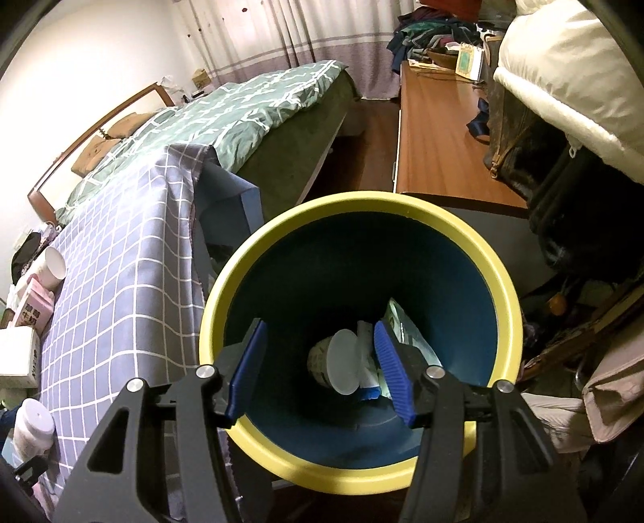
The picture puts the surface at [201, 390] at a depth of 64 millimeters.
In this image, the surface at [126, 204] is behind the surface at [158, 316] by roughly 80 millimeters.
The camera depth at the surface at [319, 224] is 228 millimeters.
